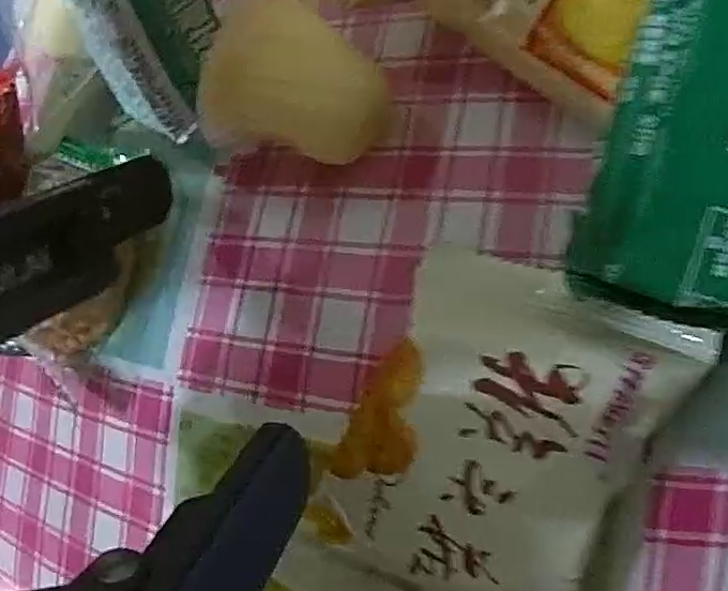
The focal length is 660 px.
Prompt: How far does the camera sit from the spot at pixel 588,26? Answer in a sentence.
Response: The depth at the spot at pixel 588,26 is 123 mm.

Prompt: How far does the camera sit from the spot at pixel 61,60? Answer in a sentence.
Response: The depth at the spot at pixel 61,60 is 196 mm.

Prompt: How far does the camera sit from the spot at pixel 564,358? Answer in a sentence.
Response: The depth at the spot at pixel 564,358 is 115 mm.

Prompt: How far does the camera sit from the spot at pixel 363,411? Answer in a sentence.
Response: The depth at the spot at pixel 363,411 is 131 mm.

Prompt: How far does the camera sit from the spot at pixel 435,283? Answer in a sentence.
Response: The depth at the spot at pixel 435,283 is 138 mm.

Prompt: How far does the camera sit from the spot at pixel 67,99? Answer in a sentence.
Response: The depth at the spot at pixel 67,99 is 205 mm.

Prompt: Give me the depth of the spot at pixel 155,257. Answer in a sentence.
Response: The spot at pixel 155,257 is at a depth of 193 mm.

